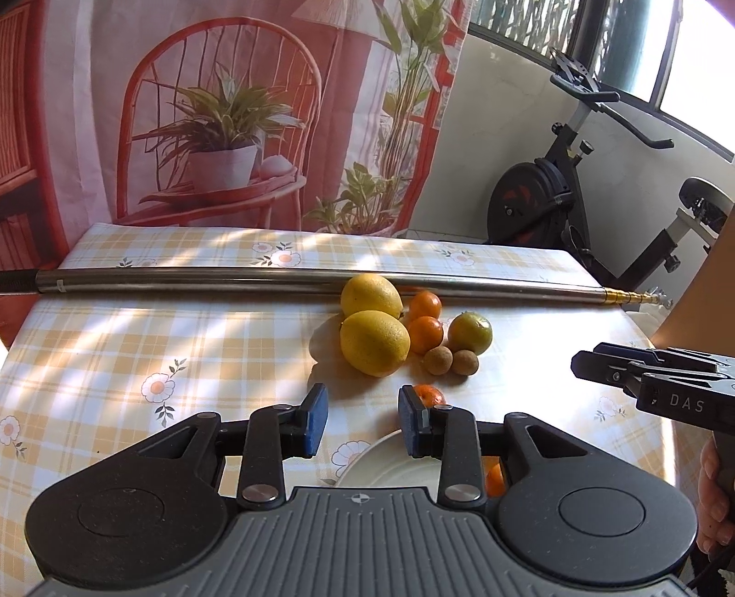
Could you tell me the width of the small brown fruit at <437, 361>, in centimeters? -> 3.0cm wide.
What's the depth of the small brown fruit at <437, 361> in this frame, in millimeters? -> Looks like 319mm.
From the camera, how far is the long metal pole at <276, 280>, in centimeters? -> Looks like 35.9cm.
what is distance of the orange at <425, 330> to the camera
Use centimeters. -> Its depth is about 33.5cm.
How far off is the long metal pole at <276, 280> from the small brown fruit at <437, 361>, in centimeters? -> approx 18.5cm
